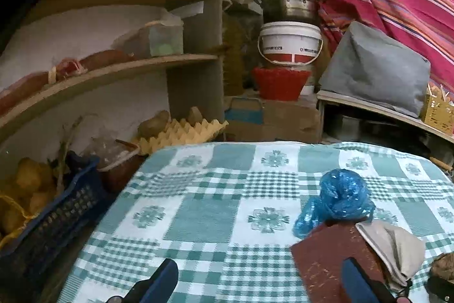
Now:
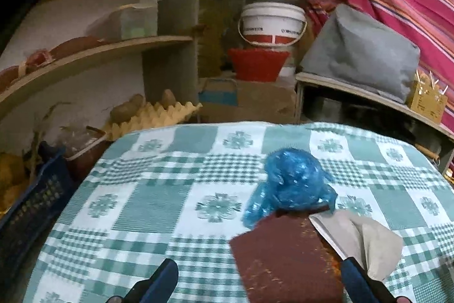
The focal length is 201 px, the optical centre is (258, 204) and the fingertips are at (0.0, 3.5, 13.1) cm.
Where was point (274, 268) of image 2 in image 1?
[330, 268]
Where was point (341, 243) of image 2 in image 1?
[380, 246]
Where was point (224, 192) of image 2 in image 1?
[271, 206]
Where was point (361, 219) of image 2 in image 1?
[392, 227]
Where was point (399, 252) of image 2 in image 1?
[423, 255]
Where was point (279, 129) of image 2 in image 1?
[311, 149]
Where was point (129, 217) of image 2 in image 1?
[180, 228]
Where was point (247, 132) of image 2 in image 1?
[283, 151]
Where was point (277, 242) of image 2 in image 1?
[331, 246]
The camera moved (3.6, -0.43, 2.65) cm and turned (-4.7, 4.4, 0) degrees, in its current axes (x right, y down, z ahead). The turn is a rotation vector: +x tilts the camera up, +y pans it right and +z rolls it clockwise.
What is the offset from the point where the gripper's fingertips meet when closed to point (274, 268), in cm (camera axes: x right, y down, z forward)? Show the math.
In image 1: (330, 268)
Lens distortion: too large to triangulate
Depth ≈ 13.0 cm
Right of the camera ≈ 1.1 cm
Down from the camera ≈ 4.3 cm
Offset = (right, down, depth) - fingertips = (1.1, 4.3, 13.0) - (0.0, 3.5, 13.1) = (1.1, 0.8, -0.1) cm
Between the fingers? yes
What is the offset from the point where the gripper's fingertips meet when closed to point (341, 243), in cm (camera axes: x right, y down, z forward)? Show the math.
In image 1: (380, 246)
Lens distortion: too large to triangulate
Depth ≈ 13.8 cm
Right of the camera ≈ 6.1 cm
Down from the camera ≈ 2.9 cm
Offset = (right, down, depth) - fingertips = (6.1, 2.9, 13.8) - (0.0, 3.5, 13.1) = (6.1, -0.6, 0.7) cm
Between the fingers? no
